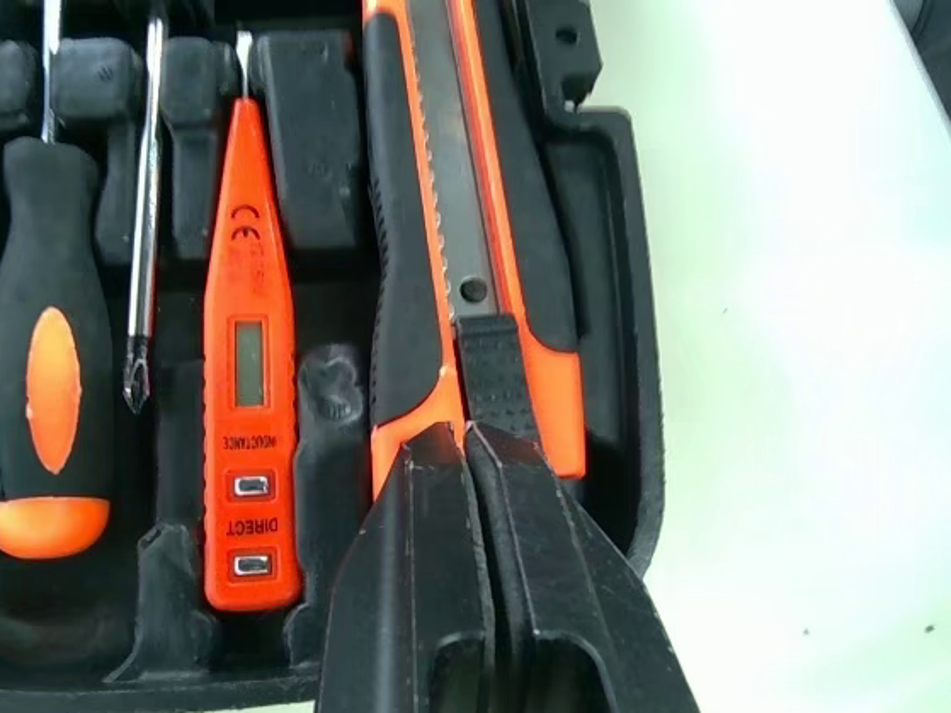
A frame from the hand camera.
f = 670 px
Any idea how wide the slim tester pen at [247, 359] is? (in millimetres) 17
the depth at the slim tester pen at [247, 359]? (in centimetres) 12.8
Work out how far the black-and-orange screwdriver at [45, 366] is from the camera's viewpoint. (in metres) 0.122
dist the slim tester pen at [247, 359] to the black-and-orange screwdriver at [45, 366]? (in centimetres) 3.6
